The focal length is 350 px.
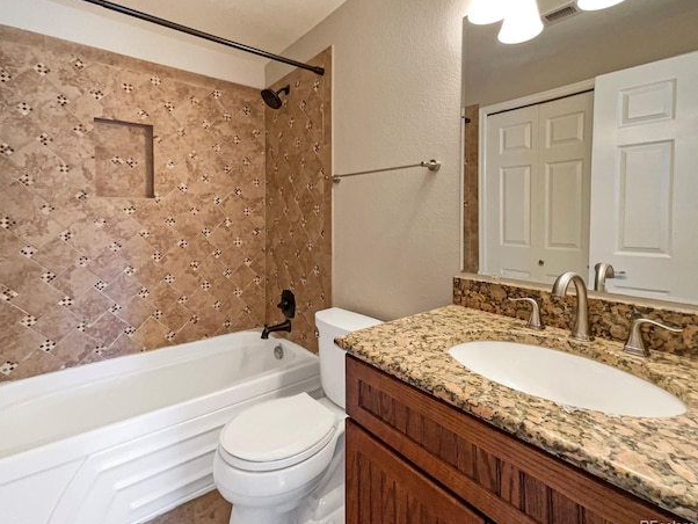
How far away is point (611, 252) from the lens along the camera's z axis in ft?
3.09

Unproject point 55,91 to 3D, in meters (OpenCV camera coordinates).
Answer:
(-1.52, -0.88, 1.75)

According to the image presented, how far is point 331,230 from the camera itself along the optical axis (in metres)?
1.90

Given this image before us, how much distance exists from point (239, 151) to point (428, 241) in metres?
1.59

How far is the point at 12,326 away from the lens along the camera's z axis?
173cm

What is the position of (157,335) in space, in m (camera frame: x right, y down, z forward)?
(-1.18, 0.45, 2.13)

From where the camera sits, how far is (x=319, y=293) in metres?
2.02

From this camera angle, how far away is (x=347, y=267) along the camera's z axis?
1.81m

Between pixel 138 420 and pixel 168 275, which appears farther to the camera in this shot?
pixel 168 275

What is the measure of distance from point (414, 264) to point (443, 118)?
58 centimetres

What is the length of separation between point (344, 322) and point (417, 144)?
809mm

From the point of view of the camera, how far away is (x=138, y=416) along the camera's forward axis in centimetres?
144

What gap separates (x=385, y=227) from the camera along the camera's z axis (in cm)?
157

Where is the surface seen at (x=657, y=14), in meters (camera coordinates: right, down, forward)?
(0.76, -0.61, 0.86)

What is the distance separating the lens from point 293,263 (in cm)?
224

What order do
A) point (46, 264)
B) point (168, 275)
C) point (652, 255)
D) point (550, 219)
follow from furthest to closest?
point (168, 275), point (46, 264), point (550, 219), point (652, 255)

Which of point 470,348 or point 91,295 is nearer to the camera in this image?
point 470,348

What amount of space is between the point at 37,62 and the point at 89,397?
174 cm

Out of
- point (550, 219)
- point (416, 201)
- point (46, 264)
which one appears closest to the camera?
point (550, 219)

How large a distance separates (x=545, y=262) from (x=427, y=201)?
0.48m

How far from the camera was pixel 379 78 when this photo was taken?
154 centimetres

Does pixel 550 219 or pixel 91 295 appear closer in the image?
pixel 550 219

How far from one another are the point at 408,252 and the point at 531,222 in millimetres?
495
